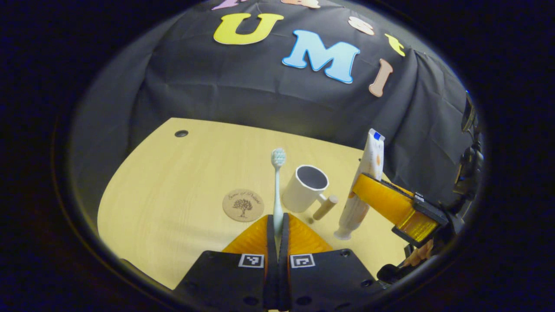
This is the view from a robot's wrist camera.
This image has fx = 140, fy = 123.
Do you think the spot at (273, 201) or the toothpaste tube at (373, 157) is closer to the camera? toothpaste tube at (373, 157)
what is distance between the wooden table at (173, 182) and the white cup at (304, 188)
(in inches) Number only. 12.5
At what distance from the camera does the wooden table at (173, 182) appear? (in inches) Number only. 10.8
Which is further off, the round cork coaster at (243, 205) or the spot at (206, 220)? round cork coaster at (243, 205)
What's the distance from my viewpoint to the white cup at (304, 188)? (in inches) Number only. 10.3
